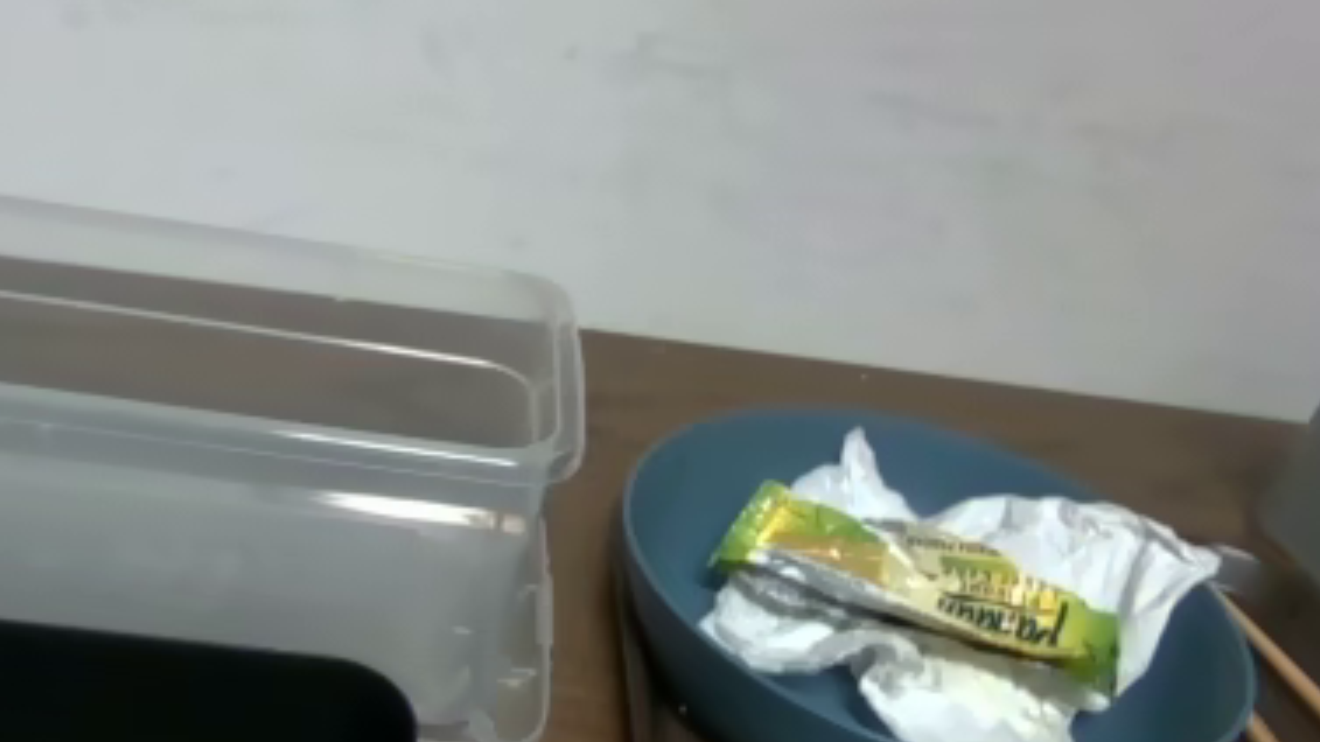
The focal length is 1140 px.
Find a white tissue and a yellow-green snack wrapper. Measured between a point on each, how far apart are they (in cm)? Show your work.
White tissue: at (971, 705), depth ≈ 36.1 cm
Yellow-green snack wrapper: at (919, 575), depth ≈ 39.9 cm
Gap across the image ≈ 3.9 cm
Depth gap = 39.9 - 36.1 = 3.8 cm
Distance = √(gap across the image² + depth gap²) = √(3.9² + 3.8²) = 5.4 cm
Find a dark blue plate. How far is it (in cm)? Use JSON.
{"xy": [800, 726], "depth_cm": 31.4}
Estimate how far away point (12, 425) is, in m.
0.275
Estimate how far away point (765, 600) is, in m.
0.392
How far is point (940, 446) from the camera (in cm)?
44.7
